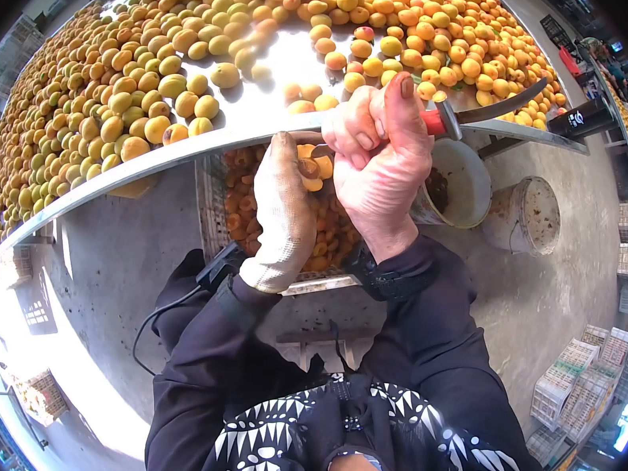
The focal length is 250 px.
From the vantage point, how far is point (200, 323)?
23.7 centimetres

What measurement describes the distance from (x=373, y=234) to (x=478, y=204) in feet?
1.750

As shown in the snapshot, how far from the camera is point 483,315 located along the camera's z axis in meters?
0.760

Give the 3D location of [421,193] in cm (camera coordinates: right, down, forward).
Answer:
(25.1, -10.1, 53.3)

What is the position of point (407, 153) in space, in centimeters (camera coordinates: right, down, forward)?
(5.8, -5.1, 13.9)

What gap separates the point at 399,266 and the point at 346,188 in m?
0.083

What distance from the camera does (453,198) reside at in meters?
0.664

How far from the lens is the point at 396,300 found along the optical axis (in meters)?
0.228

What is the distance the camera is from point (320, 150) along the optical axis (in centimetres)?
21.9

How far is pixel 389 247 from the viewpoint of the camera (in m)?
0.200

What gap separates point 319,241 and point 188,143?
36.8cm

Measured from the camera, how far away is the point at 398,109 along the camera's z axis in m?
0.124

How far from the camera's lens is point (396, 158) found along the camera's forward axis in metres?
0.145

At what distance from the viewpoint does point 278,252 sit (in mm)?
217

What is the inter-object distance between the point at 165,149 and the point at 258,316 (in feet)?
0.839

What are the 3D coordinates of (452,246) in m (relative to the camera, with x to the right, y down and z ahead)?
(0.499, 0.033, 0.779)
